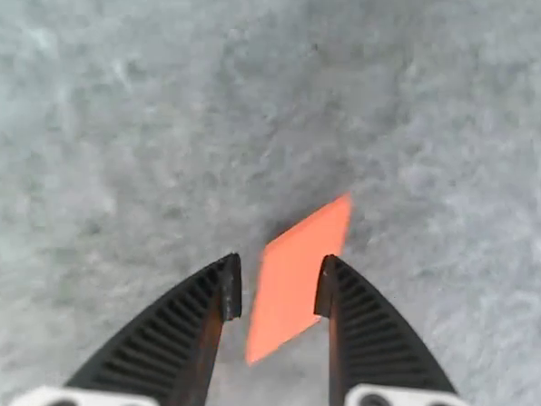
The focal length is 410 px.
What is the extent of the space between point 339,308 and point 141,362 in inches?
1.91

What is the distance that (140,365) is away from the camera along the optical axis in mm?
84

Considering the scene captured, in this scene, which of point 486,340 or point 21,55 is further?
point 486,340

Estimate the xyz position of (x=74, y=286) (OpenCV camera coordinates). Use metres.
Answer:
(-0.074, 0.032, 0.157)

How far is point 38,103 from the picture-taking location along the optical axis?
13.9 centimetres

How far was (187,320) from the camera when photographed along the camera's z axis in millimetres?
100

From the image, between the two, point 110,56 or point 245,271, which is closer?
point 110,56

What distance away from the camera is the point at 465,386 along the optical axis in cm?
17.4

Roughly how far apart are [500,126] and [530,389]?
0.381 feet

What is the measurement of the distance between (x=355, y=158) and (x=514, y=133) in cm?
5.8

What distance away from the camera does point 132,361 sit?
3.33 inches

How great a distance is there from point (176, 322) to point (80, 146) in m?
0.080

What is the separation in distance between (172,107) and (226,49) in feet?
0.088

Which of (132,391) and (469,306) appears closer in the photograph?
(132,391)

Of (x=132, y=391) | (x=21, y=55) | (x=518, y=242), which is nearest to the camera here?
(x=132, y=391)

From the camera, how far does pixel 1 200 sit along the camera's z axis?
14.8 cm

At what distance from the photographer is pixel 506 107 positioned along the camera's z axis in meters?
0.146

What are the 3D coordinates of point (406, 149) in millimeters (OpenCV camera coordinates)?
(49, -19, 148)

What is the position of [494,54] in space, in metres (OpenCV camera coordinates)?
(0.077, -0.051, 0.141)

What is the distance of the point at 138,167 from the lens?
146 millimetres

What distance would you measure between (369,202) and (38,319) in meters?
0.135

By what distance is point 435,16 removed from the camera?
0.137 m

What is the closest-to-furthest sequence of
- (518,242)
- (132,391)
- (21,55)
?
(132,391)
(21,55)
(518,242)
